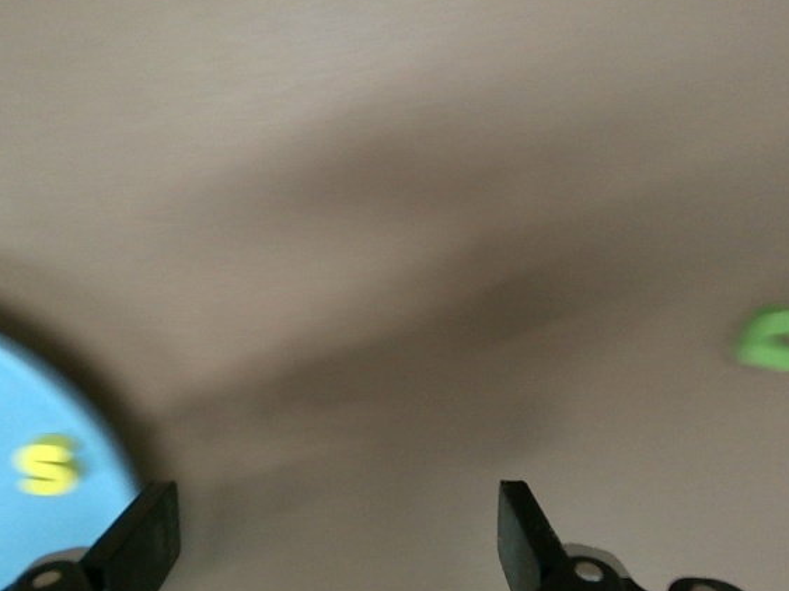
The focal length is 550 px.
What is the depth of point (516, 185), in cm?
19.1
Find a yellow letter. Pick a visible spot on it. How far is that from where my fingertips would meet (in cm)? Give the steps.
Where the fingertips would meet: at (340, 492), depth ≈ 16.4 cm
Yellow letter: at (48, 462), depth ≈ 21.8 cm
Forward = object depth − fingertip depth = 21.8 − 16.4 = 5.4 cm
Right of the fingertips ≈ -12.2 cm
Down from the fingertips ≈ 0.9 cm
Total distance = √(forward² + right² + down²) = √(5.4² + (-12.2)² + 0.9²) = 13.4 cm
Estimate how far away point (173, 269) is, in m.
0.201
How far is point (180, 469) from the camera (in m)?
0.228
